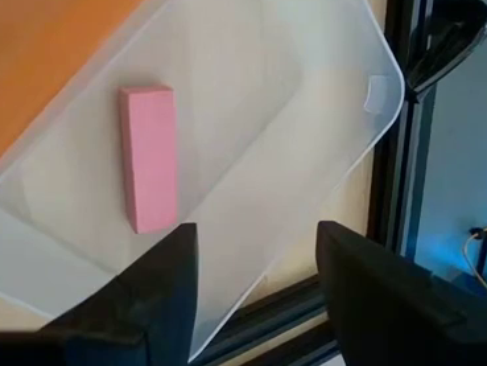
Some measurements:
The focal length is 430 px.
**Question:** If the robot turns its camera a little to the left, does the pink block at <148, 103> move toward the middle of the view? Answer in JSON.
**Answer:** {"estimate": "yes"}

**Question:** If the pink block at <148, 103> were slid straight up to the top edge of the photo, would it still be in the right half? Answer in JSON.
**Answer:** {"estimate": "no"}

